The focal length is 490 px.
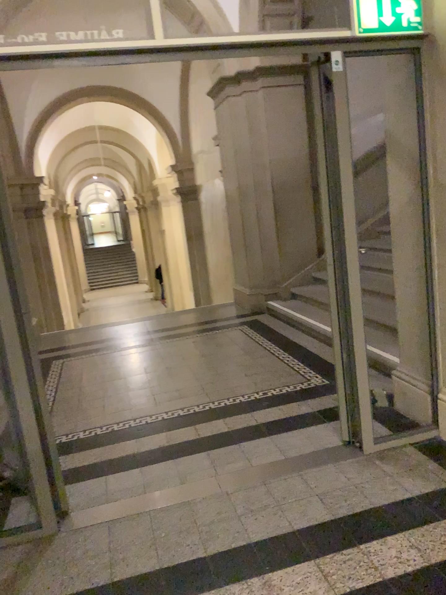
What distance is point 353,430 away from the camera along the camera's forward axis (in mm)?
2832

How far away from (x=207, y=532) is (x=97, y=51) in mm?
2170

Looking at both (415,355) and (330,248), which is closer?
(330,248)

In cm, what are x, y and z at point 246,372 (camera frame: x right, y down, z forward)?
(21, 70, 430)

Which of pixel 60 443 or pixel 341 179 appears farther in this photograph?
pixel 60 443

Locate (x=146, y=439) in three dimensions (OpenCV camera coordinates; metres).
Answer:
(-0.49, 0.97, 3.22)

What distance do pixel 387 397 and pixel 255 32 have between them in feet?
7.67

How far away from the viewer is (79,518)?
247 centimetres

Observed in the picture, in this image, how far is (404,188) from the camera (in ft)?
9.19

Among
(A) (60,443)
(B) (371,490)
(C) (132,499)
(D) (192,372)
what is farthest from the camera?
(D) (192,372)

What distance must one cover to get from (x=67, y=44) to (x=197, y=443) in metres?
2.29

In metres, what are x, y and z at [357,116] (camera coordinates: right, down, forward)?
(0.85, -1.09, 3.08)

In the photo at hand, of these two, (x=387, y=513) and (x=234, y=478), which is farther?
(x=234, y=478)

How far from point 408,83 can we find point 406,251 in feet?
3.00

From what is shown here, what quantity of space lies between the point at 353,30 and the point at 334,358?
5.55ft

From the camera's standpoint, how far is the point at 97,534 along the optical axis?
232 cm

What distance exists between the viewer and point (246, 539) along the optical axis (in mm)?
2135

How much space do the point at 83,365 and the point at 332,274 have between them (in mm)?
3134

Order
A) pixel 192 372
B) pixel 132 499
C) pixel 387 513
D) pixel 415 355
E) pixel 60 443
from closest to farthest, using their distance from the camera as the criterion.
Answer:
pixel 387 513 < pixel 132 499 < pixel 415 355 < pixel 60 443 < pixel 192 372

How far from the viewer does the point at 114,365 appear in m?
4.88

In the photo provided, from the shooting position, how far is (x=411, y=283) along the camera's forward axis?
9.61 ft

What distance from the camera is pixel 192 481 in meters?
2.67

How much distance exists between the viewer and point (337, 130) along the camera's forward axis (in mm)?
2480
